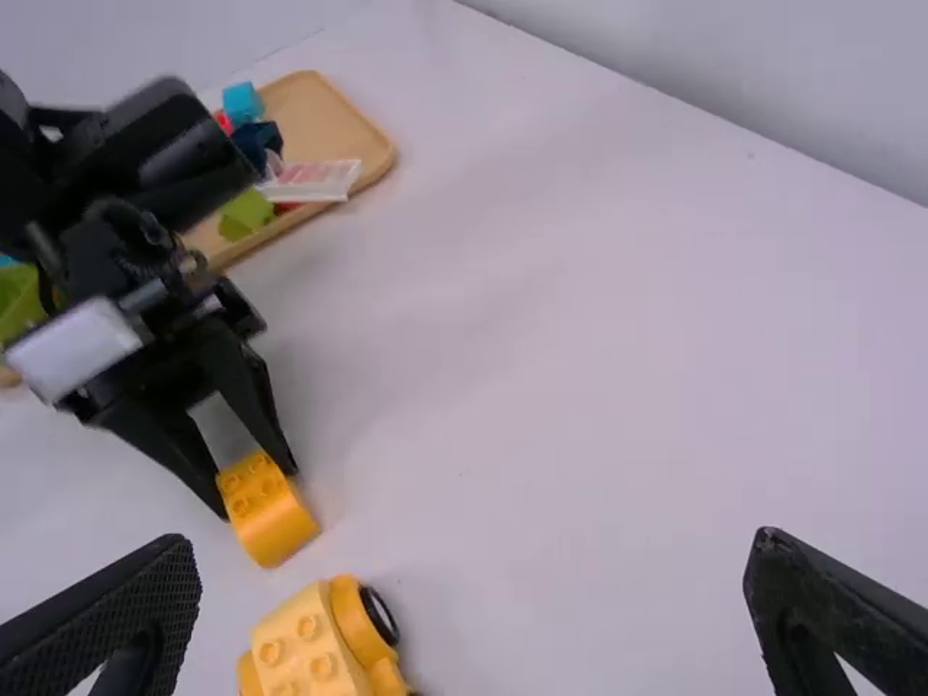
How far off is the block near (271,522) from the hand's fingertips? Report lengths in centimetres. No need to be exact.
Answer:
Around 21cm to the block near (271,522).
